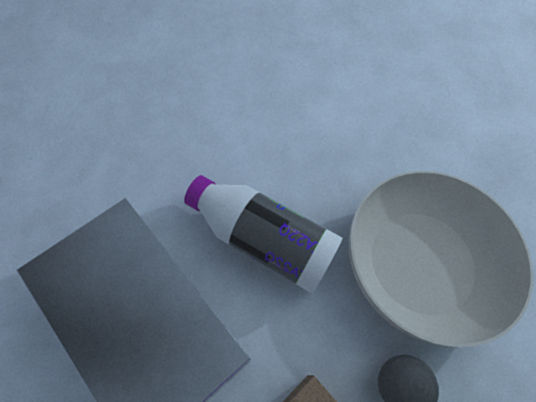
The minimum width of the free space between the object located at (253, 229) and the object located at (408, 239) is 0.6 centimeters.
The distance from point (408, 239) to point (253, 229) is 15.0 centimeters.
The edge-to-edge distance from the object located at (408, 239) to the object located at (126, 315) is 10.1 centimeters.
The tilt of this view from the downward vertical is 25°.
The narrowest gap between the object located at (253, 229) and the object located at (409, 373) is 7.5 centimeters.
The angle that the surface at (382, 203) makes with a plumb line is 48°.
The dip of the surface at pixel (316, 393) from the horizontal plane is 0°.
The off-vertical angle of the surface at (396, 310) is 58°.
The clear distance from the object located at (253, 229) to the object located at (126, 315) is 3.8 centimeters.
